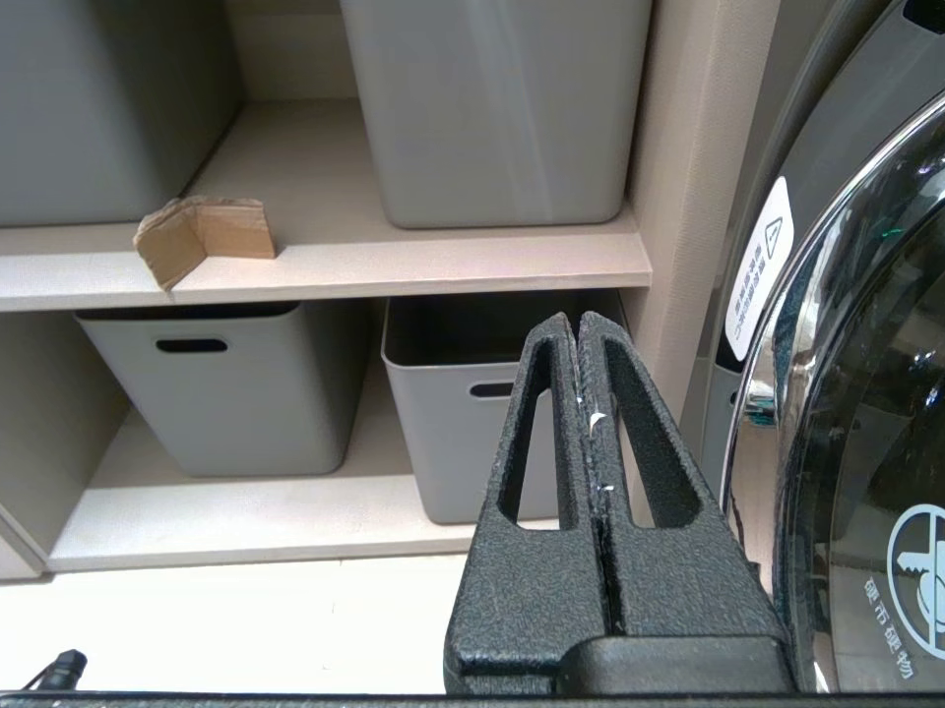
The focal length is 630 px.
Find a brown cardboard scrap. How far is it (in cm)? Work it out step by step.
Position in the image: (199, 227)
Edges: (140, 254), (263, 217)
Apparent span = √((263 - 140)² + (254 - 217)²) = 128 px
Real span ≈ 10.1 cm
Depth = focal length × real span / apparent span = 630 × 10.1 / 128 = 49.7 cm
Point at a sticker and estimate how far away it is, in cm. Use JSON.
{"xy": [768, 249], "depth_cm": 29.4}
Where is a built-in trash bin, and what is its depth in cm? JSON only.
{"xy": [238, 375], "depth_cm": 72.5}
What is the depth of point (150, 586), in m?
0.784
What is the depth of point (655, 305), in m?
0.539
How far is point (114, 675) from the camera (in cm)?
71.1
